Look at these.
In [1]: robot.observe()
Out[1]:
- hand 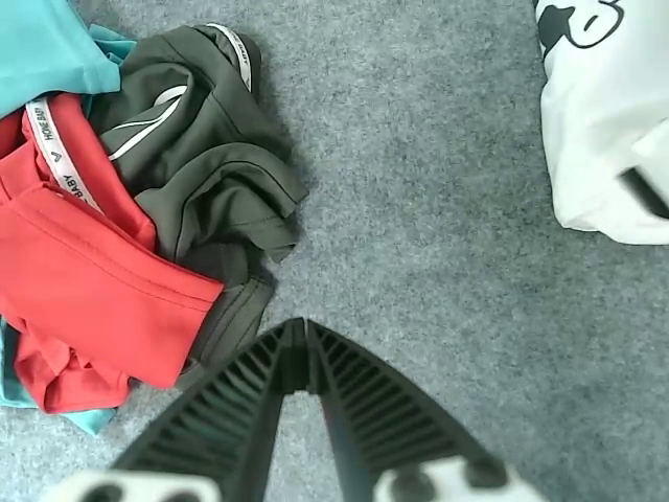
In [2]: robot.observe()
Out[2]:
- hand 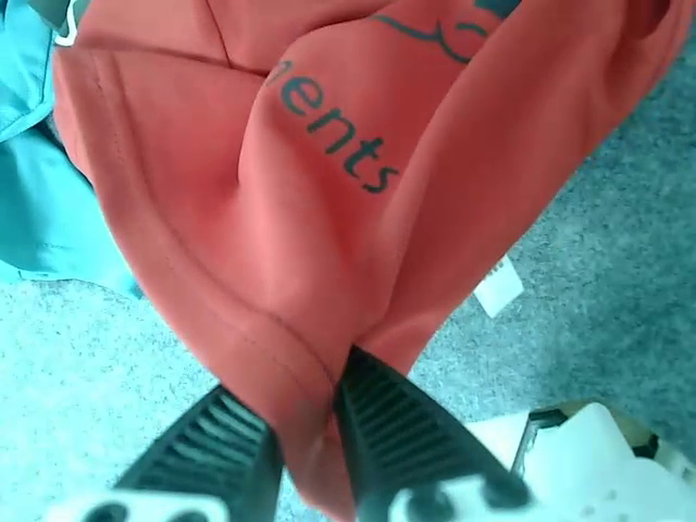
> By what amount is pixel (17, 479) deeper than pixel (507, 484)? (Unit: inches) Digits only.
7.4
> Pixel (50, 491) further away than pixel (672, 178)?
Yes.
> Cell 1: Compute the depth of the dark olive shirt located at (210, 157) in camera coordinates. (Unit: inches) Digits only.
8.6
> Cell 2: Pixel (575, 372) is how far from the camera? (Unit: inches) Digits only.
8.4
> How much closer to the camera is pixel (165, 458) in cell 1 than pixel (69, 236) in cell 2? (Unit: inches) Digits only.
5.5
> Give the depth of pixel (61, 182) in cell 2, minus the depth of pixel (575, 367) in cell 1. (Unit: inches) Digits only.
-1.5
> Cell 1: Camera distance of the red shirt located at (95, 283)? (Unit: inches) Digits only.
7.9
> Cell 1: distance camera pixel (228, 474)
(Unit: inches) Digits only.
3.2
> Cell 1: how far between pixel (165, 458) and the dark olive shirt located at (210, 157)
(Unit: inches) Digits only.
6.2
